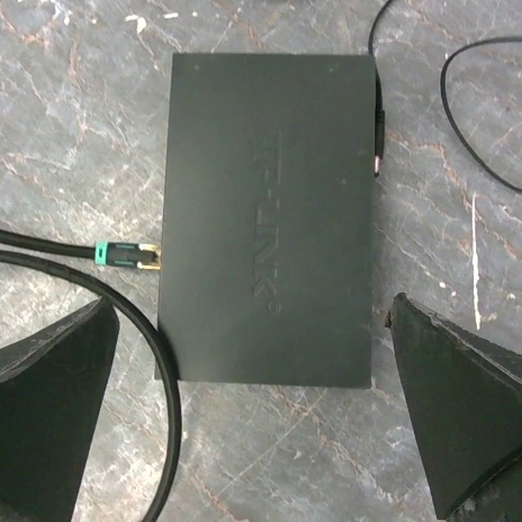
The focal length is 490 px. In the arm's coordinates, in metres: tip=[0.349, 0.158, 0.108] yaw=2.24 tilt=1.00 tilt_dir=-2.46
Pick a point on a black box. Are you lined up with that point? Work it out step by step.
Black box: pixel (264, 308)
Where the gripper would land if it went straight down: (257, 309)
Offset right in the image ≈ 0.003 m
Offset up in the image ≈ 0.000 m
Image right, in the arm's axes = (cos(yaw), sin(yaw)) = (cos(2.24), sin(2.24)) = (-0.620, 0.784)
Image up, in the arm's axes = (-sin(yaw), cos(yaw)) = (-0.784, -0.620)
Move = offset right × image right + offset up × image up = 0.003 × (-0.620, 0.784) + 0.000 × (-0.784, -0.620) = (-0.002, 0.002) m
Goal = tip + move = (0.349, 0.158) + (-0.002, 0.002) = (0.347, 0.160) m
Length of the move = √((-0.002)² + 0.002²) = 0.003 m
Lined up (within 0.02 m)? 0.003 < 0.02, so yes
